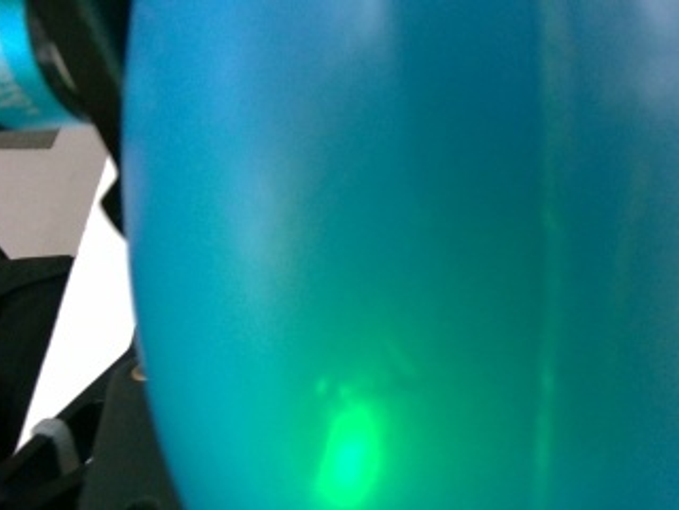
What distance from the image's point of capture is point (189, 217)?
4.3cm

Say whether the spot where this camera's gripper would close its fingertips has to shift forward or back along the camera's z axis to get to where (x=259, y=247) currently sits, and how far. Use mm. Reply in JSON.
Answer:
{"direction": "back", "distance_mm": 70}

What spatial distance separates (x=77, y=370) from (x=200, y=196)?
262 mm

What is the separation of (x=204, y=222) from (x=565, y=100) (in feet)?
0.106

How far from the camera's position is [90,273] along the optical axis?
289 millimetres

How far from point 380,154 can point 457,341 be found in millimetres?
17

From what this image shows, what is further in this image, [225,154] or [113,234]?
[113,234]

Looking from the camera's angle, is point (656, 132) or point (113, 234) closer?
point (656, 132)

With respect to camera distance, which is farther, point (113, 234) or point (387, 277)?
point (113, 234)

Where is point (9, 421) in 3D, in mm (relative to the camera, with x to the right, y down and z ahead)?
(-254, 129, 360)

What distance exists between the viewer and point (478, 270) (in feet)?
0.123

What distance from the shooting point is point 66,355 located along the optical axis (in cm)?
26.2

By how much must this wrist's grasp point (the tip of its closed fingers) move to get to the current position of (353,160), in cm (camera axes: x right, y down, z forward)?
(-1.1, -1.4, -7.4)

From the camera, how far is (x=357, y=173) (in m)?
0.038

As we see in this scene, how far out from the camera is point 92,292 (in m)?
0.282

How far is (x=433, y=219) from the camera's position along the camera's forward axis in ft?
0.123

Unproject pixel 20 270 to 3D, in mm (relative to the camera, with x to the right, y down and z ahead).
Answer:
(-280, 14, 409)

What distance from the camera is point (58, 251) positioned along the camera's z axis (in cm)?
115.2

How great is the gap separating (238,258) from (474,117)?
0.94 inches

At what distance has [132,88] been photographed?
0.141 ft

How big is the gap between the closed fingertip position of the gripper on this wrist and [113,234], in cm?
24.9

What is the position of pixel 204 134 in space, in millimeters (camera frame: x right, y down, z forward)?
(-12, -11, 42)
